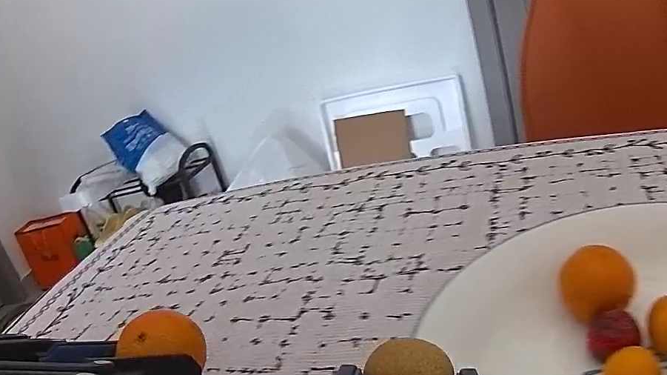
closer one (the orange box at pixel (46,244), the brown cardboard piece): The brown cardboard piece.
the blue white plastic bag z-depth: 1.80 metres.
